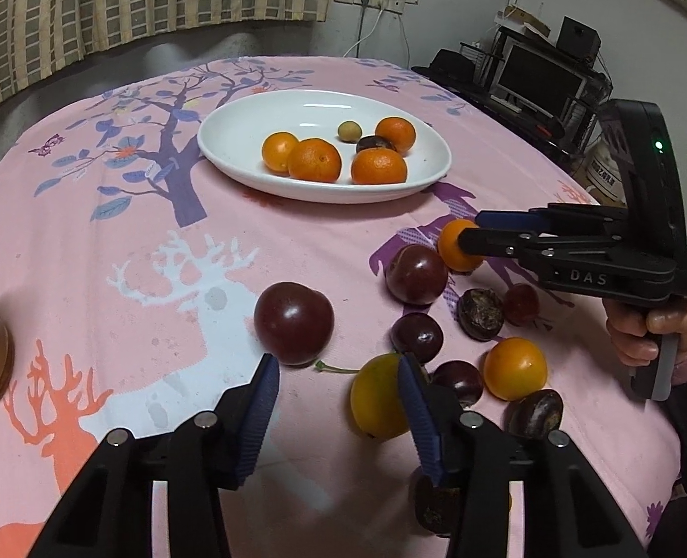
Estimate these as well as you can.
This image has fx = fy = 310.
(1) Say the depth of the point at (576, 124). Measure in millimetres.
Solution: Roughly 936 mm from the viewpoint.
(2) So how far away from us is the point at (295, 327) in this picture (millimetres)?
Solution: Looks like 139 mm.
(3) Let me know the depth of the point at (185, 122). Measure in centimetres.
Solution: It's roughly 31.5 cm from the lens.
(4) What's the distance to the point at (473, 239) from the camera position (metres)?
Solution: Roughly 0.188 m from the viewpoint.
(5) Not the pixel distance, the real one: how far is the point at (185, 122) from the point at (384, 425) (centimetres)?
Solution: Best guess: 39.1 cm.
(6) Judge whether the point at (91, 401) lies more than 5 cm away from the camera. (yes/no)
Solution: Yes.
